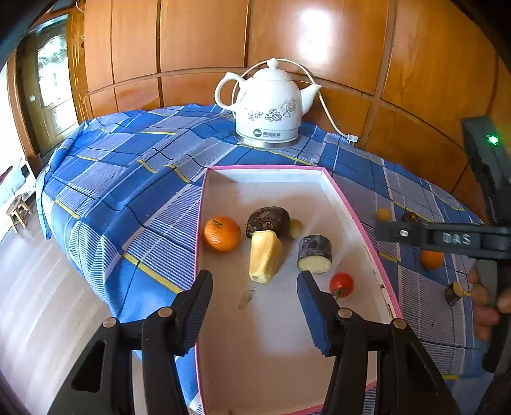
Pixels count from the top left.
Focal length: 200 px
Is it true that the red tomato located at <341, 283> is closer to the camera than the white kettle?
Yes
If you pan a magnifier upward starting at the photo's bottom edge, which of the small yellowish fruit located at <295, 228> or the white kettle does it pass over first?
The small yellowish fruit
To guard the pale yellow chunk against a sideways collision with the red tomato located at <341, 283>, on which side of the pale yellow chunk should a bumper go, left or right?
Right
Which way should the wrist shift in the image, right or left, to go from hovering above the red tomato located at <341, 283> to hovering above the orange located at <221, 233>?
Left
